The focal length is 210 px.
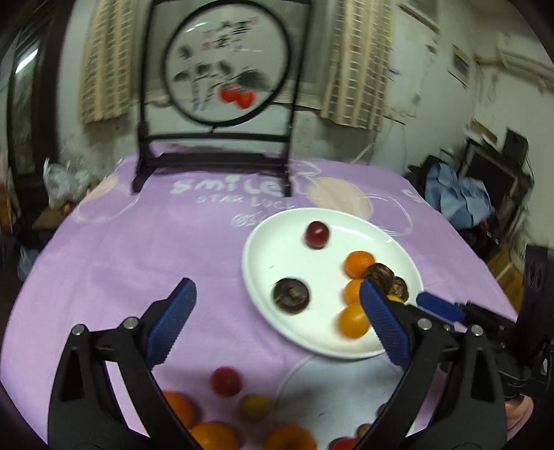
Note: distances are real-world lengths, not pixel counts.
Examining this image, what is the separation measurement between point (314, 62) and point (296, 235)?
1013 millimetres

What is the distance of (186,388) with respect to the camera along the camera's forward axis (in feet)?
0.45

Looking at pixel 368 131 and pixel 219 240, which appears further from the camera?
pixel 368 131

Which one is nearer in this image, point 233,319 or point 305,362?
point 305,362

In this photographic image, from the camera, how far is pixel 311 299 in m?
0.24

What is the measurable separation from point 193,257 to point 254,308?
0.11 metres

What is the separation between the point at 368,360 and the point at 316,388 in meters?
0.07

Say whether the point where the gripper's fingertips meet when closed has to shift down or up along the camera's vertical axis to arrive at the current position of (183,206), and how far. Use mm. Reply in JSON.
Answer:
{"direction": "up", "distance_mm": 59}

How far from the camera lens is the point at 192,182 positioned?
43.1 centimetres

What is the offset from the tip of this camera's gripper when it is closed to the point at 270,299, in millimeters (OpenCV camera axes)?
(-7, 53, 94)

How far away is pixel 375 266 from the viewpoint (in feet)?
0.77

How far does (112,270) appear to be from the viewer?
0.705 feet

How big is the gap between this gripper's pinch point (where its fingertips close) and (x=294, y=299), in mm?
98

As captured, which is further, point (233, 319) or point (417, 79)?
point (417, 79)

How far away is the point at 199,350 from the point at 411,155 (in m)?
1.49

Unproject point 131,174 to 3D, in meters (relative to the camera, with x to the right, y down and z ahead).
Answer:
(-0.355, -0.110, 0.424)

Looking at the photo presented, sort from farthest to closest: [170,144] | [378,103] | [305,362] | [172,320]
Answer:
[378,103] → [170,144] → [305,362] → [172,320]

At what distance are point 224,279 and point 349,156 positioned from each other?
1099mm

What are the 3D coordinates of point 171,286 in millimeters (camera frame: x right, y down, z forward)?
(-127, 81, 226)

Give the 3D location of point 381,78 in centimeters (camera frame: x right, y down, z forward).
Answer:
(49.3, -67.0, 75.3)

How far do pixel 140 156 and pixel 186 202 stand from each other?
17.6 centimetres

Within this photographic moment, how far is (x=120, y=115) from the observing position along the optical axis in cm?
80.0

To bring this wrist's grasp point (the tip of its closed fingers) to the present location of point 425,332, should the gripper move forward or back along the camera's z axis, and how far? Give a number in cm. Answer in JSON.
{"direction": "back", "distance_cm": 7.3}

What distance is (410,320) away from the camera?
0.07 meters

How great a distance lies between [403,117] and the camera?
1017 mm

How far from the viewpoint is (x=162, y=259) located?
255 mm

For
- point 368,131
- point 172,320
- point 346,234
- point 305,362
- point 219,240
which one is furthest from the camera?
point 368,131
